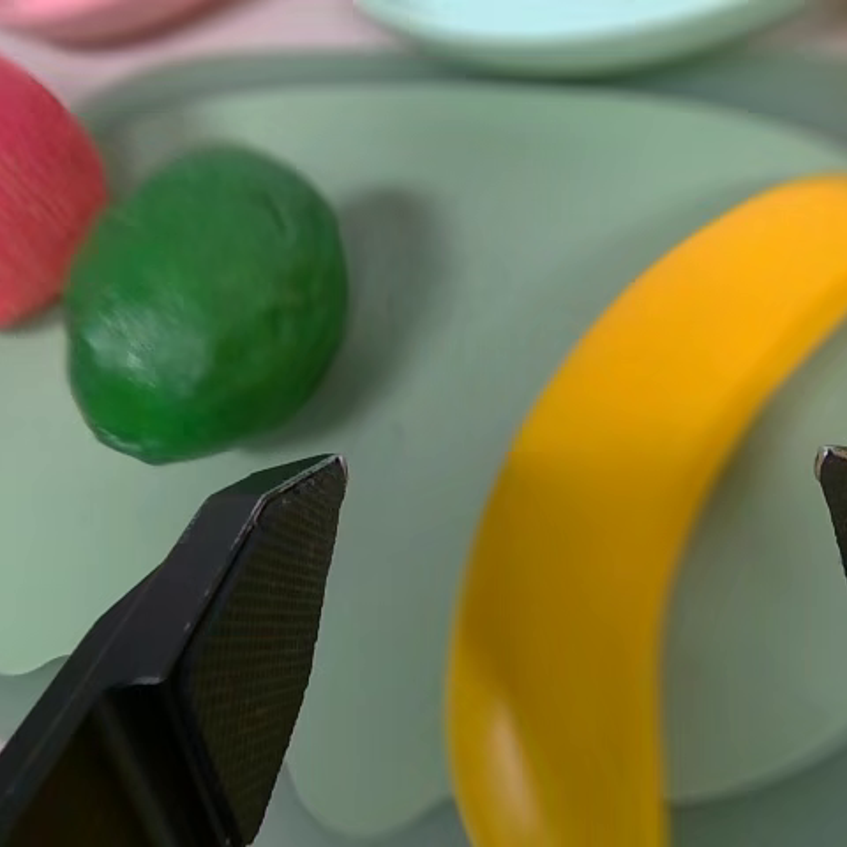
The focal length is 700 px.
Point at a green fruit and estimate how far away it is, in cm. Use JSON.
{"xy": [207, 286], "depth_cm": 13.5}
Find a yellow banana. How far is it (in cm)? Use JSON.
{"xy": [618, 454], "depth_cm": 12.2}
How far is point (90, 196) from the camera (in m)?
0.191
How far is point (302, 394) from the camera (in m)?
0.152
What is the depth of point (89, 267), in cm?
14.2
